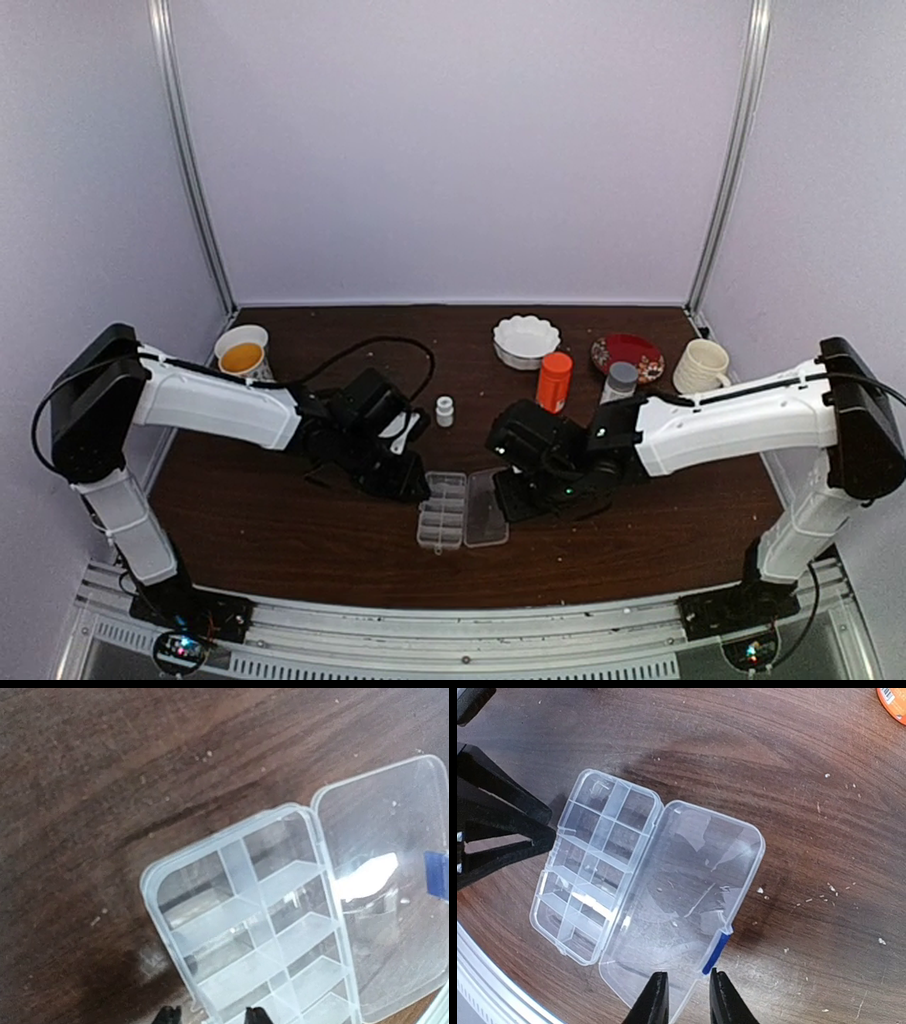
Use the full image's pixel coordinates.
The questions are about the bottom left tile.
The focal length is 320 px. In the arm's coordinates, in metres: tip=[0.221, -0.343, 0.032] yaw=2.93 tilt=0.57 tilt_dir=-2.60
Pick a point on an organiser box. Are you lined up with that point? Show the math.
Organiser box: at (259, 922)
Going straight down, the gripper lands at: (193, 999)
Offset right in the image: about 0.027 m
Offset up in the image: about 0.027 m
Image right, in the arm's axes = (cos(yaw), sin(yaw)) = (cos(2.93), sin(2.93)) = (-0.978, 0.210)
Image up, in the arm's axes = (-sin(yaw), cos(yaw)) = (-0.210, -0.978)
Move = offset right * image right + offset up * image up = 0.027 * (-0.978, 0.210) + 0.027 * (-0.210, -0.978) = (-0.032, -0.021) m
Target = tip + move = (0.221, -0.343) + (-0.032, -0.021) = (0.189, -0.364) m
Length of the move = sqrt((-0.032)^2 + (-0.021)^2) = 0.038 m
Lined up (within 0.02 m)? 0.038 >= 0.02, so no
